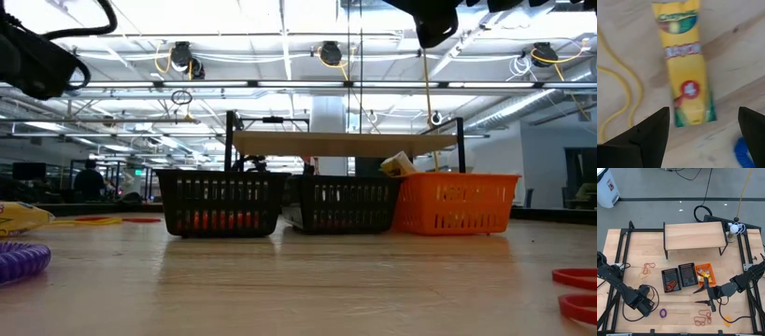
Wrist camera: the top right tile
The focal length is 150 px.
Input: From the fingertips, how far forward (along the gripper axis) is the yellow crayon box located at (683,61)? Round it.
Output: Approximately 1 cm.
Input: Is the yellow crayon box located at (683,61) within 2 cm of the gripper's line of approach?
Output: nope
